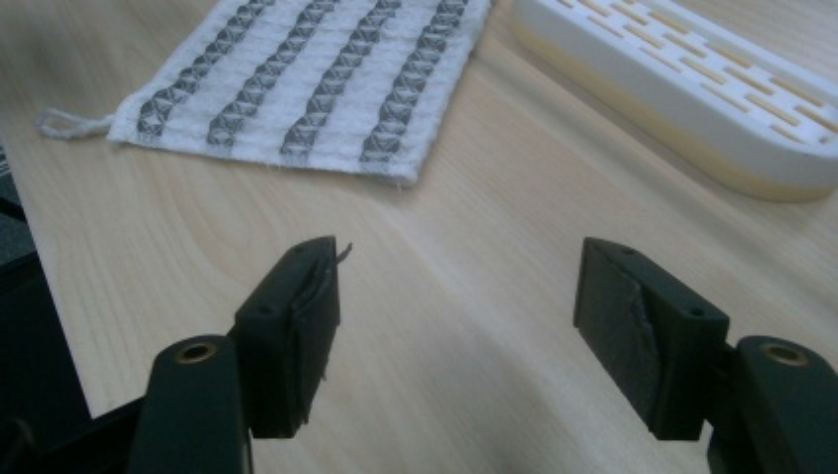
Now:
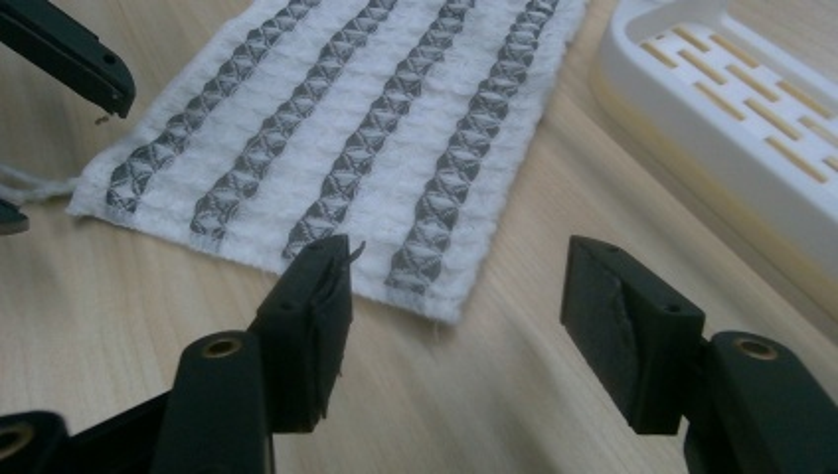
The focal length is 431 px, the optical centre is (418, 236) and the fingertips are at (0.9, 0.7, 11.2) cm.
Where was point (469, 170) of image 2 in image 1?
[418, 86]
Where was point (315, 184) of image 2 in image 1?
[301, 106]
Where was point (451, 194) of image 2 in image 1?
[405, 102]
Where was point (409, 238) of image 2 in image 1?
[375, 130]
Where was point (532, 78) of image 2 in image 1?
[464, 23]
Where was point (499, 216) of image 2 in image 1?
[442, 113]
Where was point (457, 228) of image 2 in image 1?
[411, 123]
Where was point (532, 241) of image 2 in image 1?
[469, 133]
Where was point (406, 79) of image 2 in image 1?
[366, 31]
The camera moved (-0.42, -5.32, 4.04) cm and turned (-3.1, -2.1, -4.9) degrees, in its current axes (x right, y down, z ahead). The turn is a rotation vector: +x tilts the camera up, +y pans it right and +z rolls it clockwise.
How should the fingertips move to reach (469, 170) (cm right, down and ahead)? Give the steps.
In image 1: (418, 86)
Lens distortion: small
Corrected for the turn = (418, 86) rotated by (3.1, 2.1, 4.9) degrees = (448, 60)
Disparity in y = 60 − 170 = -110 px
Pixels from centre = 60 − 236 = -176 px
Depth = (focal length × move down − pixels from centre × move ahead) ÷ disparity = (431 × (-5.32) − (-176) × 4.04) ÷ (-110) = (-2292.92 − (-711.04)) ÷ (-110) = -1581.88 ÷ (-110) = 14.4 cm
Right of the camera = (x − centre x) × depth ÷ focal length = (469 − 418) × 14.4 ÷ 431 = 1.7 cm
Down from the camera = (y − centre y) × depth ÷ focal length = (170 − 236) × 14.4 ÷ 431 = -2.2 cm
Offset = (right, down, depth) − fingertips = (1.7, -2.2, 14.4) − (0.9, 0.7, 11.2) = (0.8, -2.9, 3.2) cm
Would closing now pinch that exact spot? no
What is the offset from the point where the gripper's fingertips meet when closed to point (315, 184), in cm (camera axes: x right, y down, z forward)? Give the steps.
In image 1: (301, 106)
Lens distortion: small
Corrected for the turn = (301, 106) rotated by (3.1, 2.1, 4.9) degrees = (328, 72)
Disparity in y = 72 − 184 = -112 px
Pixels from centre = 72 − 236 = -164 px
Depth = (focal length × move down − pixels from centre × move ahead) ÷ disparity = (431 × (-5.32) − (-164) × 4.04) ÷ (-112) = (-2292.92 − (-662.56)) ÷ (-112) = -1630.36 ÷ (-112) = 14.6 cm
Right of the camera = (x − centre x) × depth ÷ focal length = (315 − 418) × 14.6 ÷ 431 = -3.5 cm
Down from the camera = (y − centre y) × depth ÷ focal length = (184 − 236) × 14.6 ÷ 431 = -1.8 cm
Offset = (right, down, depth) − fingertips = (-3.5, -1.8, 14.6) − (0.9, 0.7, 11.2) = (-4.4, -2.5, 3.4) cm
Would closing now pinch that exact spot? no
